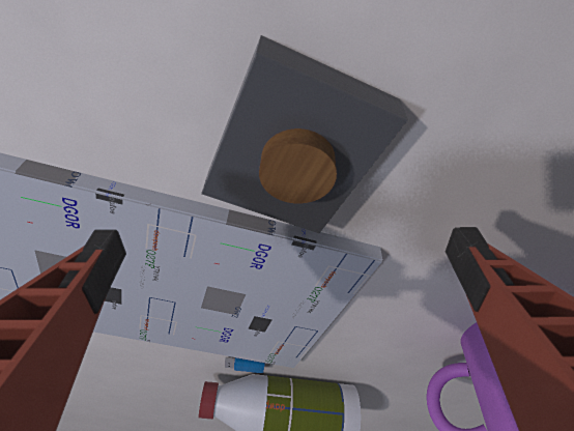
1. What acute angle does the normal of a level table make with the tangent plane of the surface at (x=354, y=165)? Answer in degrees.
Roughly 90°.
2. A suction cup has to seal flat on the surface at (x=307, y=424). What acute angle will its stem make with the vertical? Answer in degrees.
Roughly 48°.
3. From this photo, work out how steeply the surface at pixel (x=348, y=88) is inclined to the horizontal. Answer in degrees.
Roughly 89°.
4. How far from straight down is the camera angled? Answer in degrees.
Roughly 46°.
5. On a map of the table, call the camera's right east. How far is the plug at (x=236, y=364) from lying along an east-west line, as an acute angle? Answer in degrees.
Roughly 7°.
